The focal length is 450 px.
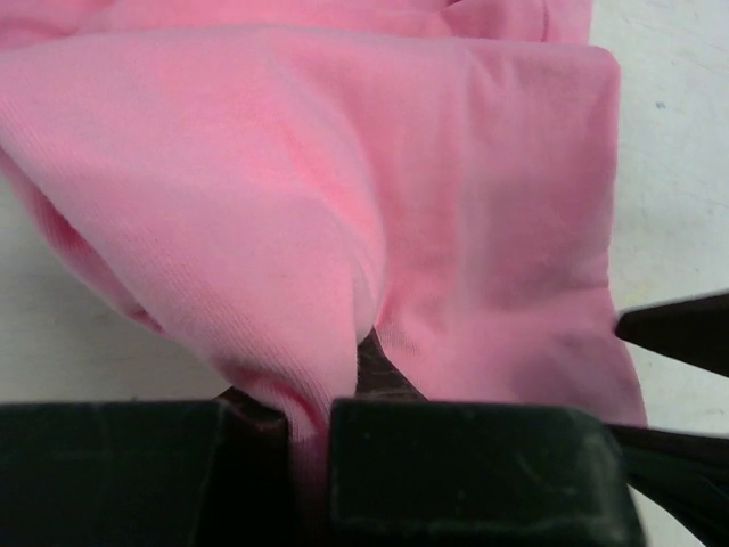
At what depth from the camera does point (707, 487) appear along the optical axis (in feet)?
0.391

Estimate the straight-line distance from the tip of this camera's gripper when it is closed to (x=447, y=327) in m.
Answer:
0.042

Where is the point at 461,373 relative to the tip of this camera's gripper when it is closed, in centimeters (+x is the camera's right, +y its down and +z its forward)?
(4.5, 1.9, 1.7)

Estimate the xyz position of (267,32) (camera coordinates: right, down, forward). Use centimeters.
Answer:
(-2.4, -6.6, 11.9)

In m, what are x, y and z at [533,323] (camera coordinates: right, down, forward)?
(0.074, 0.019, 0.186)

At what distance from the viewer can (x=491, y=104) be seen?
165 millimetres

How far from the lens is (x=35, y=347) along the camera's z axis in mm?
131

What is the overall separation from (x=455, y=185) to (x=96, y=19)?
12.0 centimetres

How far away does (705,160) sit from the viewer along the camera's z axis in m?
0.272

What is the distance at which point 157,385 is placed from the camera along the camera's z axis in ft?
0.477

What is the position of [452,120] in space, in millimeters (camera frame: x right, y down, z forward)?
(34, -55, 157)

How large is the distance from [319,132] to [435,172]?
51mm

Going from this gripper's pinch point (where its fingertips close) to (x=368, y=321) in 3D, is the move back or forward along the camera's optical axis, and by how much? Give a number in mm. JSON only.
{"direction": "back", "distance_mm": 19}

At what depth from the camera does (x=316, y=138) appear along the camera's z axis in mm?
121

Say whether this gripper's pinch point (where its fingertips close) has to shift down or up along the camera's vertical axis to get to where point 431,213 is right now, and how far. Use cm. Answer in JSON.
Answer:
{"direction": "up", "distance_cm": 3.9}

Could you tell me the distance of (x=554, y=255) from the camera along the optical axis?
0.185m

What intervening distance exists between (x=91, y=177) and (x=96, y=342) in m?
0.073

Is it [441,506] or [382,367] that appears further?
[382,367]

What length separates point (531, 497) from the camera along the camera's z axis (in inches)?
1.19

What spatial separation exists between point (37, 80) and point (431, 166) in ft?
0.368

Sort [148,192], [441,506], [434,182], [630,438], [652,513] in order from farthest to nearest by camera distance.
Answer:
[652,513] > [434,182] > [630,438] > [148,192] > [441,506]

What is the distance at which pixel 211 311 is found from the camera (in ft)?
0.258

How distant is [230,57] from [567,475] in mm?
113

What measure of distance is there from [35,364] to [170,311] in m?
0.082

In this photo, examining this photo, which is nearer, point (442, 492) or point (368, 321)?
point (442, 492)

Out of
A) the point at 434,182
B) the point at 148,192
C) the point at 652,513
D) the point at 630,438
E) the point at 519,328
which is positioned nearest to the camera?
the point at 148,192

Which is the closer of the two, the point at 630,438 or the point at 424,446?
the point at 424,446
